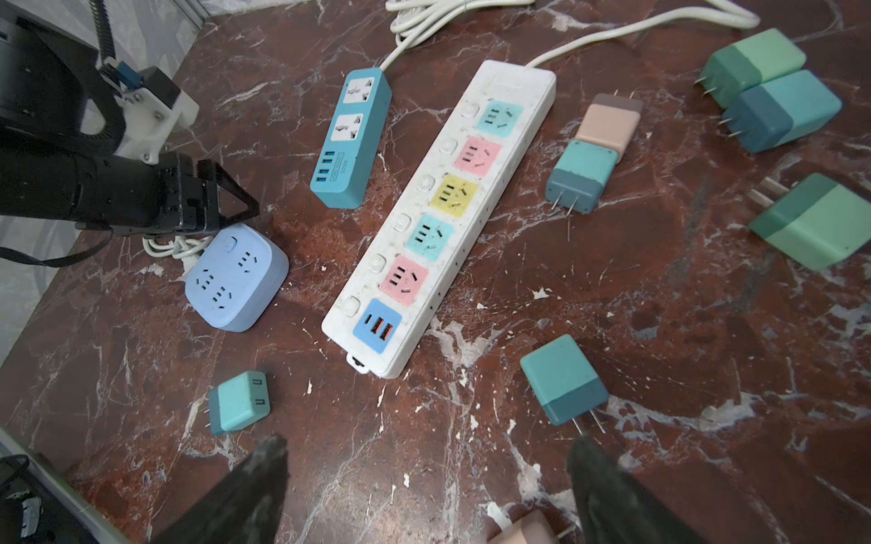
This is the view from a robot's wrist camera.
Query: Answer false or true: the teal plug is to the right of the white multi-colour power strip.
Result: false
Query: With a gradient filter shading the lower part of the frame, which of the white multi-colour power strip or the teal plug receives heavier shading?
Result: the teal plug
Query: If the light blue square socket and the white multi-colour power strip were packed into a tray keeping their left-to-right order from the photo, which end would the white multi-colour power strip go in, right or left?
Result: right
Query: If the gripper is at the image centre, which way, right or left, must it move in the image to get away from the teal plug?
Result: right
